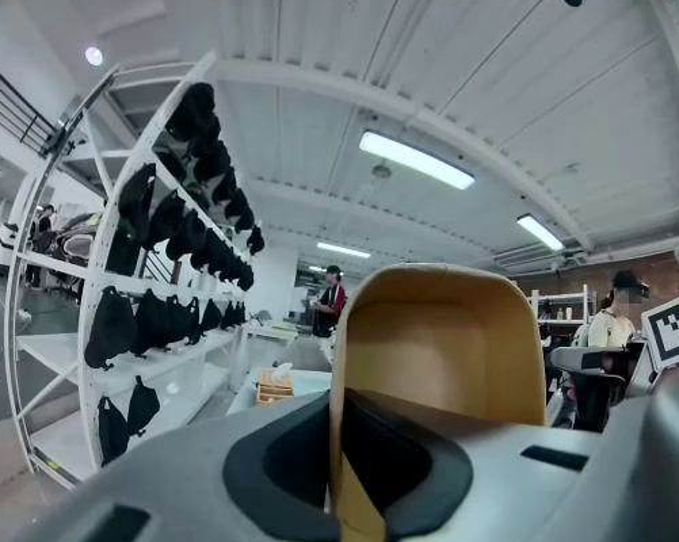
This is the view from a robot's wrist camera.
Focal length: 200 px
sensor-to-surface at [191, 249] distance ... 2.7 ft
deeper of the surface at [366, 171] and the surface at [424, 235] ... The surface at [424, 235]
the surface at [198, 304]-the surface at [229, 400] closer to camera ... The surface at [198, 304]
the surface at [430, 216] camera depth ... 10.9 ft
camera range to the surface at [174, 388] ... 4.1 ft
